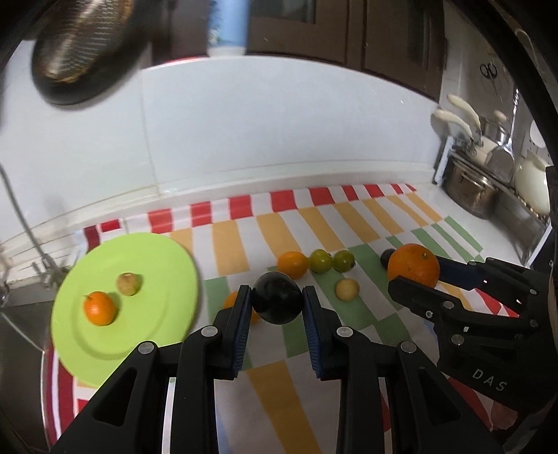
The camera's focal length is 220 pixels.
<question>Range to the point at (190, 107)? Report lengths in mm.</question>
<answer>In camera coordinates, the point at (190, 107) has a depth of 246 mm.</answer>
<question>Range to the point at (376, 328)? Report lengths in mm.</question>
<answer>In camera coordinates, the point at (376, 328) has a depth of 199 mm.</answer>
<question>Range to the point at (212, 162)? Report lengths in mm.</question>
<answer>In camera coordinates, the point at (212, 162) has a depth of 315 mm.</answer>
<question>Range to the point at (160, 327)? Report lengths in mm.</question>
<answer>In camera coordinates, the point at (160, 327) has a depth of 181 mm.</answer>
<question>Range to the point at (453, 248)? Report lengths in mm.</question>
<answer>In camera coordinates, the point at (453, 248) has a depth of 301 mm.</answer>
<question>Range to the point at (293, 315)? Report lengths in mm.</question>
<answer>In camera coordinates, the point at (293, 315) has a depth of 112 mm.</answer>
